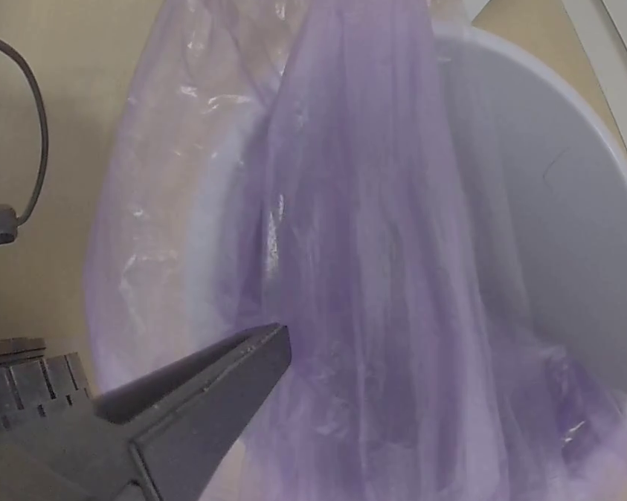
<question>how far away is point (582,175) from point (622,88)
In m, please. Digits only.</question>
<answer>0.459</answer>
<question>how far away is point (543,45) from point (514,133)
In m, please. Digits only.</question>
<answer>0.436</answer>
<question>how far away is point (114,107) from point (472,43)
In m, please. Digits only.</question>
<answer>0.344</answer>
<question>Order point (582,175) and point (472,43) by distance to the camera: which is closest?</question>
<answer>point (472,43)</answer>
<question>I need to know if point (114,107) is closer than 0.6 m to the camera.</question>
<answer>yes</answer>
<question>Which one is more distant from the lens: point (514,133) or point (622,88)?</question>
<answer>point (622,88)</answer>
